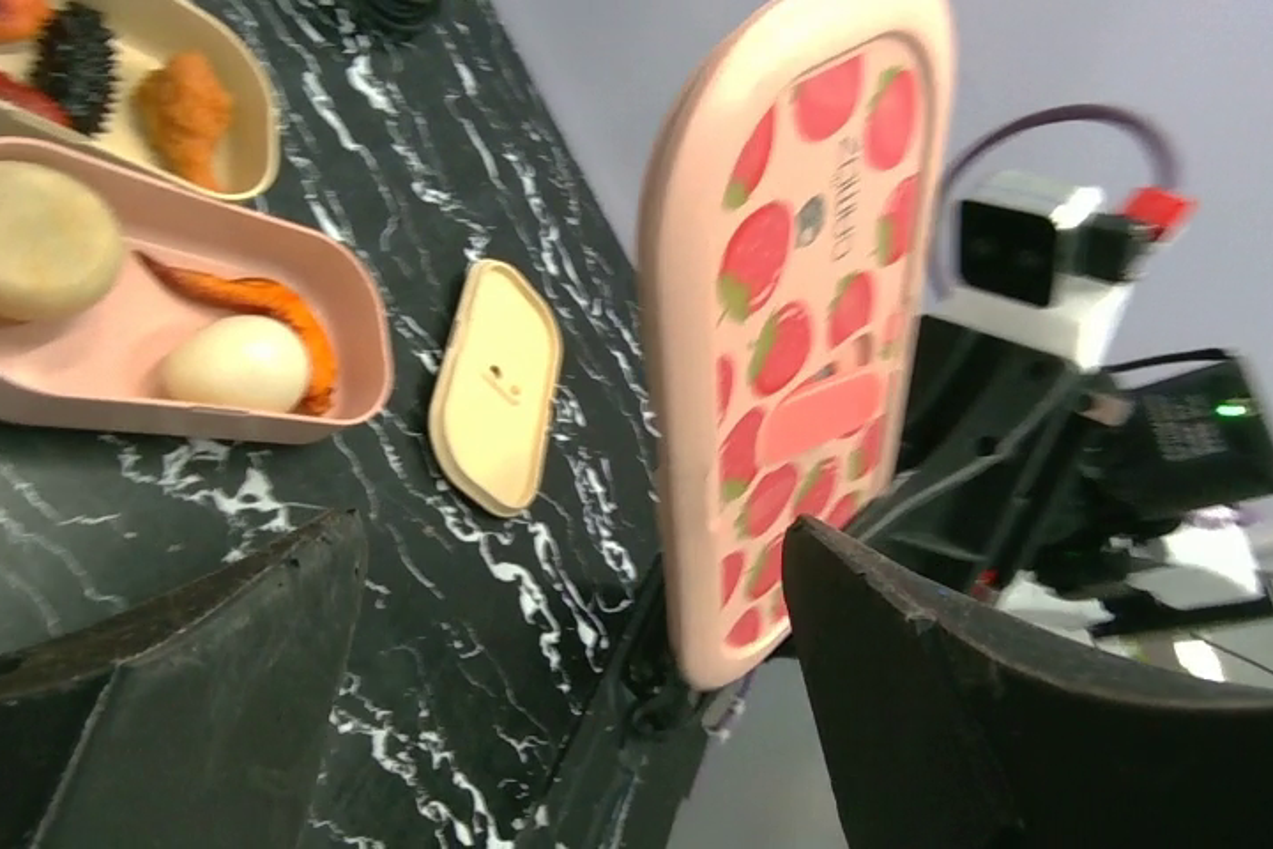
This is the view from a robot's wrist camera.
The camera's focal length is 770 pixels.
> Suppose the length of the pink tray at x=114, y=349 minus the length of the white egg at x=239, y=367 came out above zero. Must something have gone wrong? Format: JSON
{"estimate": "no"}
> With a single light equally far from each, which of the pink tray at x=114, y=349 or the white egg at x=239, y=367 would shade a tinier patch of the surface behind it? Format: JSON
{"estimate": "the white egg"}
